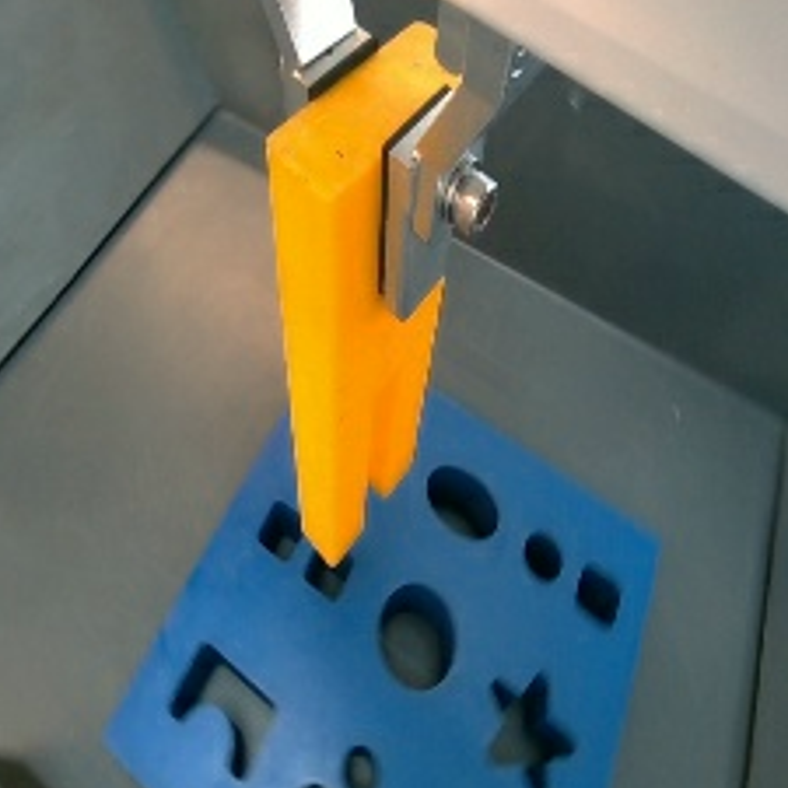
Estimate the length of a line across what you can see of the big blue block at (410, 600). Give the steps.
Real size ≈ 26.5 cm
Edge pixels: (180, 600), (649, 600)
Size in the image = 649 - 180 = 469 px
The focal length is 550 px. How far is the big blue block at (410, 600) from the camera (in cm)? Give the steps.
Depth = focal length × real size / size in the image = 550 × 26.5 / 469 = 31.1 cm
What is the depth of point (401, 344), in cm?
17.3
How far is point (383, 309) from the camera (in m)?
0.15
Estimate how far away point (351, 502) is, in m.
0.21
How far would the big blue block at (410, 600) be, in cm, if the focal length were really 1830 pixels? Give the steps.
Depth = focal length × real size / size in the image = 1830 × 26.5 / 469 = 103.4 cm
